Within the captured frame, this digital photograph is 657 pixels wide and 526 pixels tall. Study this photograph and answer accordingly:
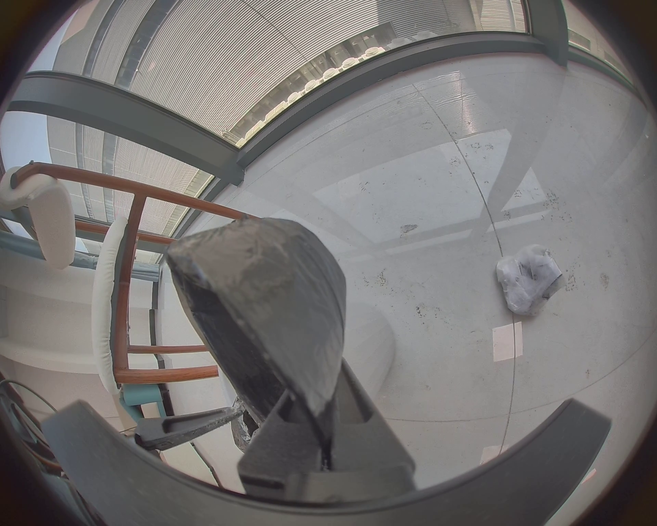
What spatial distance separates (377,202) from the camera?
0.379m

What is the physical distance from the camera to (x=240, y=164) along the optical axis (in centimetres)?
72.2

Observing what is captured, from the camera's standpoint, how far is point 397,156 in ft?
1.186

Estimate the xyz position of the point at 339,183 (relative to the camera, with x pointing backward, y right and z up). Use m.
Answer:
(-0.443, 0.030, 0.214)

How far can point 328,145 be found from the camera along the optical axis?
0.484m

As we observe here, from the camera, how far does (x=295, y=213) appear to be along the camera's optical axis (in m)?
0.515

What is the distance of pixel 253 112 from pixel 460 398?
3.589 ft

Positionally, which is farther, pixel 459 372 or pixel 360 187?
pixel 360 187

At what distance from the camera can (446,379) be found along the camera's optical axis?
252 millimetres

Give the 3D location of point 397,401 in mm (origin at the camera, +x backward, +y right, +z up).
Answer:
(-292, 142, -280)

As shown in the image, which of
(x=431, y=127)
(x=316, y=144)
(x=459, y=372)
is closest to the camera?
(x=459, y=372)

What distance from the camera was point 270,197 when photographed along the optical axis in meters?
0.600

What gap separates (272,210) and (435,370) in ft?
2.057

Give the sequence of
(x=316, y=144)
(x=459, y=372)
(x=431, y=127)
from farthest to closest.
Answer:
(x=316, y=144)
(x=431, y=127)
(x=459, y=372)

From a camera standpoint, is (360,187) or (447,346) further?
(360,187)

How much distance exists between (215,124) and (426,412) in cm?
118.4

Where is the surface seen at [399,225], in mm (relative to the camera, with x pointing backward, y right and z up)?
(-345, 147, 79)

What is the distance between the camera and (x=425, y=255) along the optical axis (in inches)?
12.22

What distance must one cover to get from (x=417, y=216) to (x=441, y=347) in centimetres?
25.6

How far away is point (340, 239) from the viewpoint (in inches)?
16.52

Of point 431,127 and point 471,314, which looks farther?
point 431,127

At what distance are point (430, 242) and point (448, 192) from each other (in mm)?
112

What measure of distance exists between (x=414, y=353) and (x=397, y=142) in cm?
47.2
